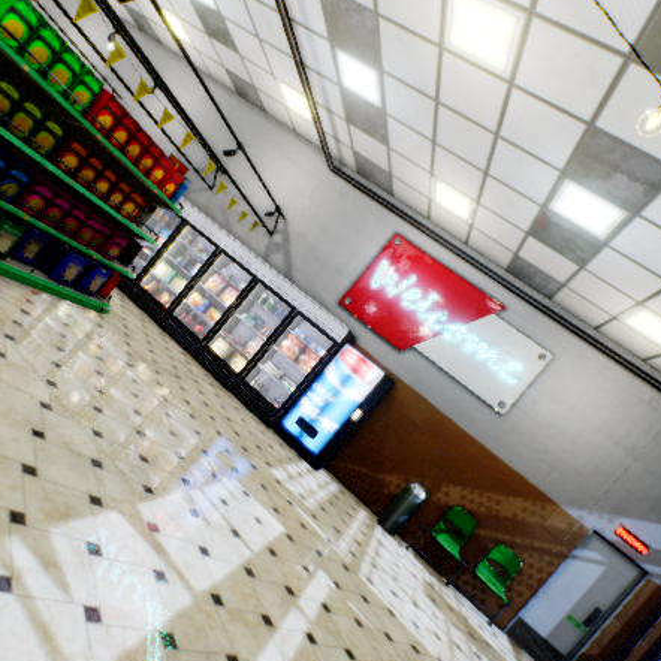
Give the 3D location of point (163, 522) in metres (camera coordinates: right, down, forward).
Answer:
(-1.18, 1.35, 3.22)

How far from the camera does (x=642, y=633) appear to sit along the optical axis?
7757mm

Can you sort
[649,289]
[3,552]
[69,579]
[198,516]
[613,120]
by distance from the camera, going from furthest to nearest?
[649,289], [613,120], [198,516], [69,579], [3,552]

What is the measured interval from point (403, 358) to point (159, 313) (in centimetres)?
487

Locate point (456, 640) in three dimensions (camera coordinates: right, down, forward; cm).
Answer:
(151, 378, 584)

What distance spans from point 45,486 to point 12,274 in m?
3.64

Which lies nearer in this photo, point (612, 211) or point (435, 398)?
point (612, 211)

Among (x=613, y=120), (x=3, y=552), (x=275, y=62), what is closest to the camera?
(x=3, y=552)

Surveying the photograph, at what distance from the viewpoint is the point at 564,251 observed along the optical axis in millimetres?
7311

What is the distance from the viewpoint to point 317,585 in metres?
4.23

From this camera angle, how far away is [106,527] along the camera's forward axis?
2.71 meters

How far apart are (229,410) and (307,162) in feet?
19.1

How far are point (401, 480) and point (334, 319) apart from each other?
320 cm

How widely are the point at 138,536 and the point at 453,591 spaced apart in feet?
22.4

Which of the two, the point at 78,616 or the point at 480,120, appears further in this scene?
the point at 480,120

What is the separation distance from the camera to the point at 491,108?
574cm

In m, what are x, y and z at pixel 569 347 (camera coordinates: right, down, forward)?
(4.14, 0.32, 8.84)

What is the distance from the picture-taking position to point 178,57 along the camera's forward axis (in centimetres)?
1160

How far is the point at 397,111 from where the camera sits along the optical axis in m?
7.12

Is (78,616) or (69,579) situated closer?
(78,616)

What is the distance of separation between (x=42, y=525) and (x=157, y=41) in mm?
12736

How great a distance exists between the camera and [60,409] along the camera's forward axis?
3.51 meters

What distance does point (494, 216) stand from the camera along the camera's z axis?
781 cm
